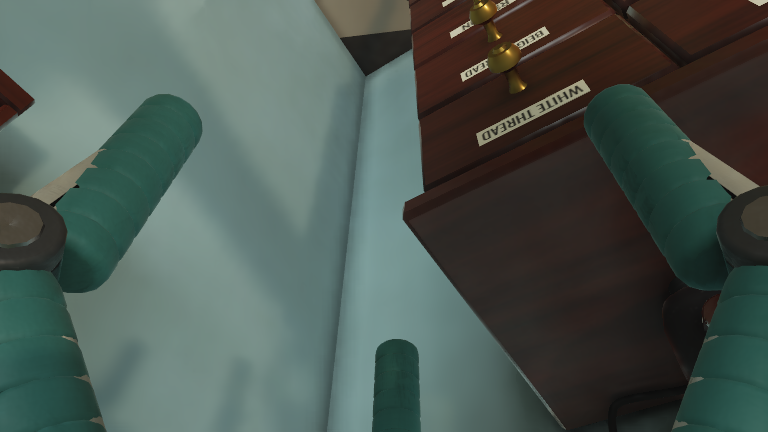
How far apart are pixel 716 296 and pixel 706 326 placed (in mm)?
18

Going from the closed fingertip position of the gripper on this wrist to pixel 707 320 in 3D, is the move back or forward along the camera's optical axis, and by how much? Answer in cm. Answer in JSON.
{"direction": "forward", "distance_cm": 13.6}

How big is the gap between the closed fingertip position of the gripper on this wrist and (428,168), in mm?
205

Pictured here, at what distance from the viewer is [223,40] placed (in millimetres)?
778

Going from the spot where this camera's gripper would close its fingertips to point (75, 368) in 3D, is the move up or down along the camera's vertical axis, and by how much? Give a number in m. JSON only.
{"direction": "down", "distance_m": 0.019}

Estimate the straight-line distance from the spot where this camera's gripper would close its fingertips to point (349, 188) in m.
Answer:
0.842

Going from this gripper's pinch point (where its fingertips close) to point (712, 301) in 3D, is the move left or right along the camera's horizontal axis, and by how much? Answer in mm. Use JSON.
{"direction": "right", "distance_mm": 173}

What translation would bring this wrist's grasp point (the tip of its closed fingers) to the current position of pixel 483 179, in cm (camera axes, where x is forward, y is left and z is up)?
(15.5, -5.3, 2.0)

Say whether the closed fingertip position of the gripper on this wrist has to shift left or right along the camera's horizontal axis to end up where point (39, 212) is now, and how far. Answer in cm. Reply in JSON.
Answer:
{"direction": "left", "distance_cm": 5.2}

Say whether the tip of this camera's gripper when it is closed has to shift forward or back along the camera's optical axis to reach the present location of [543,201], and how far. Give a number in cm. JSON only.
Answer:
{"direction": "forward", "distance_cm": 16.1}

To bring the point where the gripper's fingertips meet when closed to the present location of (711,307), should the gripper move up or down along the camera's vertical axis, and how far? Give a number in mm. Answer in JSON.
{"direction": "down", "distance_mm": 49}

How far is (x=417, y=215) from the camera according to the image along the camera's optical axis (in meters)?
0.299

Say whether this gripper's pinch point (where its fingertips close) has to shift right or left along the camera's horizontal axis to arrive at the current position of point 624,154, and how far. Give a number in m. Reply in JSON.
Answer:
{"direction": "right", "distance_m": 0.041}

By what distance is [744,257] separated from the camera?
0.065 meters

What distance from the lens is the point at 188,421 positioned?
0.435 meters

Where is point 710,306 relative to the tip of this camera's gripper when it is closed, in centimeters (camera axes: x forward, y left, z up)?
(14.1, -17.1, -4.8)

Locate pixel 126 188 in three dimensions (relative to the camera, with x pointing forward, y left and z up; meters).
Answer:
(0.086, 0.044, 0.005)

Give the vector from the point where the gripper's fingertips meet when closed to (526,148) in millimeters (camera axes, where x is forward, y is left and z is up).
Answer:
(150, -76, 37)
